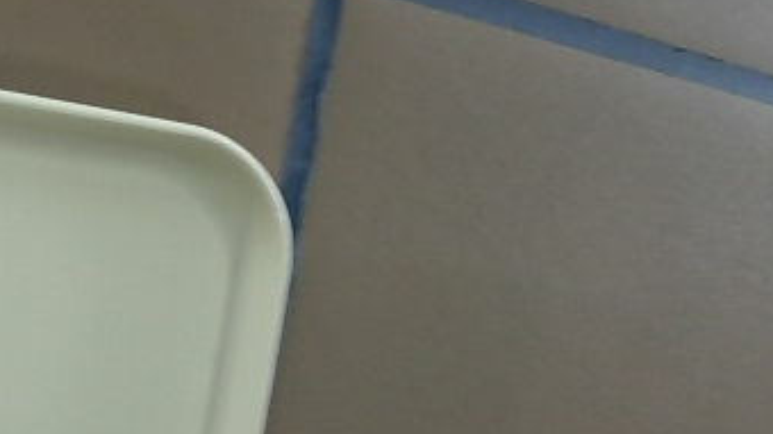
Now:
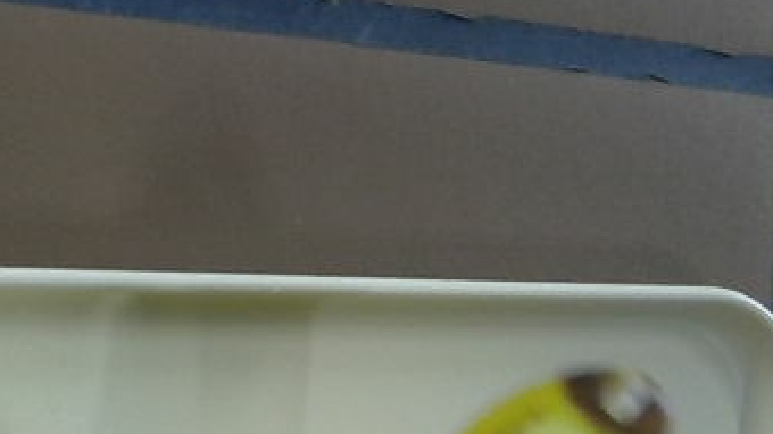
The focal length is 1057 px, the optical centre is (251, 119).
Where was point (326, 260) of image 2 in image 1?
out of view
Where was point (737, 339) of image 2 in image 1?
[230, 184]
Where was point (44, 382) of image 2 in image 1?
out of view
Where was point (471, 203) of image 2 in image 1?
out of view
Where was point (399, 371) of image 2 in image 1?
out of view
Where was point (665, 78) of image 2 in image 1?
out of view
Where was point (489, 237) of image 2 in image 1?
out of view
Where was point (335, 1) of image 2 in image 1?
out of view
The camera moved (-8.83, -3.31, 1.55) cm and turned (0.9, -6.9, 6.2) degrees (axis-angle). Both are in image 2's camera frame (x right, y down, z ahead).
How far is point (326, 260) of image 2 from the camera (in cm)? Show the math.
Same point in image 1: out of view, so can't triangulate
Estimated depth ≈ 22.2 cm
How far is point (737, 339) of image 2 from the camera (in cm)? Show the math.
Same point in image 1: (230, 184)
Lens distortion: small
With the camera's turn undone = (230, 184) rotated by (-0.9, 6.9, -6.2) degrees = (366, 196)
Disparity in x = 366 − 737 = -371 px
Pixels from centre = 366 − 251 = 115 px
Depth = (focal length × move right − pixels from centre × move ahead) ÷ disparity = (1057 × (-8.83) − 115 × 1.55) ÷ (-371) = (-9333.31 − 178.25) ÷ (-371) = -9511.56 ÷ (-371) = 25.6 cm
